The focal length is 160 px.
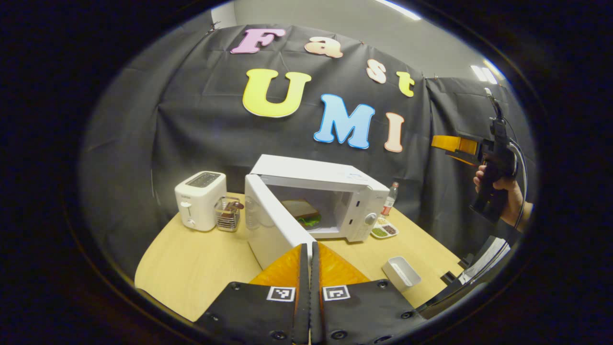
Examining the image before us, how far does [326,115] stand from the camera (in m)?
0.764

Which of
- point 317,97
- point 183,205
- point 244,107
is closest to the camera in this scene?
point 183,205

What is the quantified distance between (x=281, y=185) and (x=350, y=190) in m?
0.218

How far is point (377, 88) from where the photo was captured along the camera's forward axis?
0.797 metres

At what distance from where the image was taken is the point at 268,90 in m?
0.654

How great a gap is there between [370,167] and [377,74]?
77.6 cm

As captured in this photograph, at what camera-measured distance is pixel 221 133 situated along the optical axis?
64.4 centimetres

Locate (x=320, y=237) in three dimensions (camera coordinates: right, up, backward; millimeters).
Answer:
(52, -269, -535)

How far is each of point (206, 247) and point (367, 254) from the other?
1.833 ft

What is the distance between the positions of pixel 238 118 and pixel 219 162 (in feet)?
0.879

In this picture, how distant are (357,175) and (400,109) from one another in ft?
2.608

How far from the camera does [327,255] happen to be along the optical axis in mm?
114

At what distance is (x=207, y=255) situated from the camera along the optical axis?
0.336m

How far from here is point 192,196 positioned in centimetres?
37.8

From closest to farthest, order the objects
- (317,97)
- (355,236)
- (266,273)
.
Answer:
1. (266,273)
2. (355,236)
3. (317,97)

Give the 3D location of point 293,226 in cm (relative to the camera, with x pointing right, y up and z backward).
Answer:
(-1.6, -7.2, -18.1)

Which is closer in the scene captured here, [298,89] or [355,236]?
[355,236]

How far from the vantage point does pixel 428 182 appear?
0.925 metres

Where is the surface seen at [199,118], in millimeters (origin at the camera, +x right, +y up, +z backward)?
(-538, 324, -582)

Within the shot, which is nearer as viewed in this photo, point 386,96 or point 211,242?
point 211,242

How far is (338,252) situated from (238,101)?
2.820 feet

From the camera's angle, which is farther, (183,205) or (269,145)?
(269,145)

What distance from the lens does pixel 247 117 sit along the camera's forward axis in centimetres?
66.1
